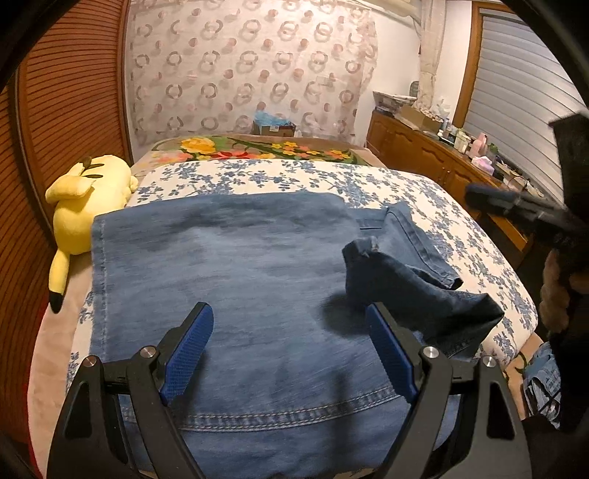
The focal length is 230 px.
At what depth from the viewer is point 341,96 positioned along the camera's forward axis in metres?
1.72

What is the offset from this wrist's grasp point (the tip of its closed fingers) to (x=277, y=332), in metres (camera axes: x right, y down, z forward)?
(-0.007, 0.020, 0.009)

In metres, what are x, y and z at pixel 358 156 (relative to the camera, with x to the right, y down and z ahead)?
(0.433, -0.567, 1.292)

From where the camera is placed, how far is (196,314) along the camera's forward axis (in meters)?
0.10

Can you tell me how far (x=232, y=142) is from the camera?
1.12 m

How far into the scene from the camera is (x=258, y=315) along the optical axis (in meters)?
0.15

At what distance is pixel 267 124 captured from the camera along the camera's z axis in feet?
5.36

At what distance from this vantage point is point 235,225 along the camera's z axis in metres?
0.20

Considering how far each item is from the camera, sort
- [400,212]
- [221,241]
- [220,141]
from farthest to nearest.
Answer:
[220,141] > [400,212] > [221,241]

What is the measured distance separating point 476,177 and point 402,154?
29.15 inches

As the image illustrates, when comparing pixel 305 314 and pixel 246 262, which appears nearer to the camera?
pixel 305 314

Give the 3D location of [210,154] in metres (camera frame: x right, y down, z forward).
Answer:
(-0.373, -0.448, 0.981)

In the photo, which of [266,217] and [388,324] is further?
[266,217]

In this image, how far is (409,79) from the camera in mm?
1577

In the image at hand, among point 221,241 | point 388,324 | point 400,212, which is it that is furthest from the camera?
point 400,212

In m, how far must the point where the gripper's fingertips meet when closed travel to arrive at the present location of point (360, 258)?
0.06

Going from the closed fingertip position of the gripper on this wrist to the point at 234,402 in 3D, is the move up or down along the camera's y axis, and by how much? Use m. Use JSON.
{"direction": "down", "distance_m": 0.052}

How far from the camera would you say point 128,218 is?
166 mm

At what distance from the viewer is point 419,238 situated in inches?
9.54

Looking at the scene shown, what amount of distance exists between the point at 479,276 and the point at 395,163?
1.76 metres

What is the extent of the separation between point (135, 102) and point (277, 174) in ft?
6.42

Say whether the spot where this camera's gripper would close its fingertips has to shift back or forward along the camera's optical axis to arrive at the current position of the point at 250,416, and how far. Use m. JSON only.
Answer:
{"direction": "back", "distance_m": 0.031}

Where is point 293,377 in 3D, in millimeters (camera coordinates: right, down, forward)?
(3, 77, 121)

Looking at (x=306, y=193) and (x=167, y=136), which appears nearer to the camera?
(x=306, y=193)

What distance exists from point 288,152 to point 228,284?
3.467 feet

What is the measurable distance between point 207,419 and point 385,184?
44.9 centimetres

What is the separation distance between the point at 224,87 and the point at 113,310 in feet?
6.40
